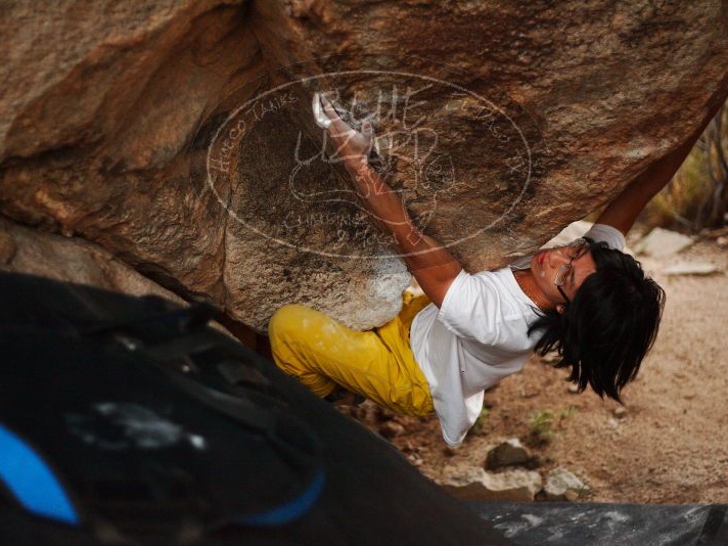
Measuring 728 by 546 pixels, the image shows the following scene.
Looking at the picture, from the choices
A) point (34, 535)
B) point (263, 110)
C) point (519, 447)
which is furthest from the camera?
point (519, 447)

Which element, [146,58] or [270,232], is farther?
[270,232]

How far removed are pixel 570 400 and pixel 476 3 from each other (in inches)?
77.3

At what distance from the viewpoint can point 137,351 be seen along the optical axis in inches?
53.5

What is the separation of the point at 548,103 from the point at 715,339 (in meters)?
2.02

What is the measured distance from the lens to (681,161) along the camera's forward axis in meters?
2.18

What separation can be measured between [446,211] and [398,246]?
0.14 m

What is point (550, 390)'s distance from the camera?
11.2 ft

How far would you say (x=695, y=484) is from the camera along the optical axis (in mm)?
2800

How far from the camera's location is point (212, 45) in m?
1.81

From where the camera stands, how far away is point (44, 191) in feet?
5.86

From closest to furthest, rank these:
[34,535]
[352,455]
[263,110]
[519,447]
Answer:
[34,535] → [352,455] → [263,110] → [519,447]

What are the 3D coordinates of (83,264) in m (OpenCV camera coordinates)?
(-0.58, -0.02, 1.86)

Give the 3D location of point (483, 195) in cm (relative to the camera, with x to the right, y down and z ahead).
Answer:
(28, -18, 211)

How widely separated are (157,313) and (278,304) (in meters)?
0.79

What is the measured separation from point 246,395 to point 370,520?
0.28 metres

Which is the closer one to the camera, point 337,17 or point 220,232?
point 337,17

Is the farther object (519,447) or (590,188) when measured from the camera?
(519,447)

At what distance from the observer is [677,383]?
3.35 m

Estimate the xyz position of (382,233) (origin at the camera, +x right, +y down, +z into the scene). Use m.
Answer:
(0.05, -0.10, 2.18)

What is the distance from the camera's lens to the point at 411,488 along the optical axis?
162 cm

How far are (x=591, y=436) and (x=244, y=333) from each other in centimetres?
139

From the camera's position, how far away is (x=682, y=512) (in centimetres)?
224
